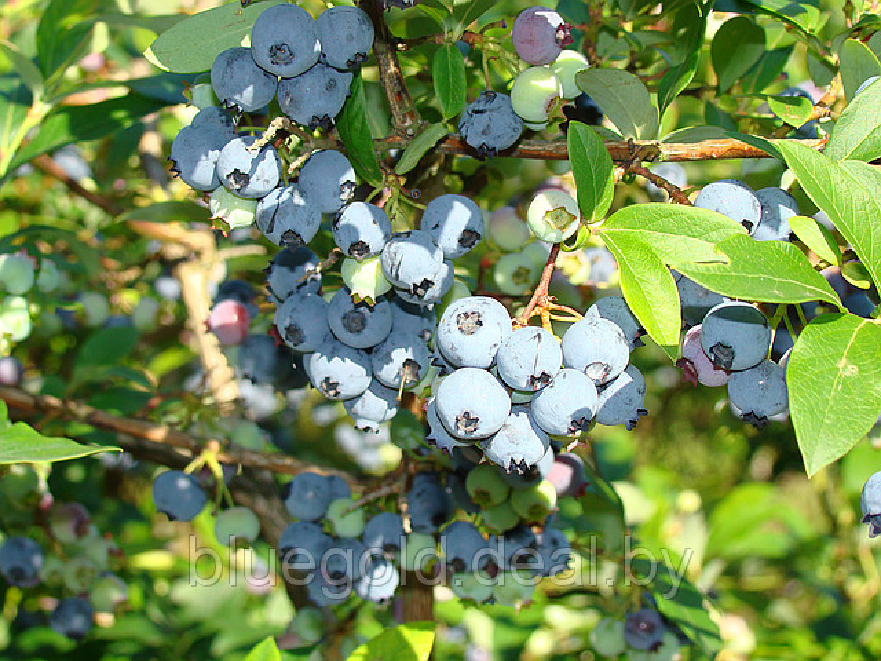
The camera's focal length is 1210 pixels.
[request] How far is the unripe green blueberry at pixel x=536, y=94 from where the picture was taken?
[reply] ~27.9 cm
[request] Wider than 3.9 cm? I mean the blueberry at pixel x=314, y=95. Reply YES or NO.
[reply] NO
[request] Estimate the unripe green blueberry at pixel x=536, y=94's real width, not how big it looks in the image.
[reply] ~1.3 cm
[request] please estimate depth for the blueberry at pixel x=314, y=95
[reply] ~26.4 cm
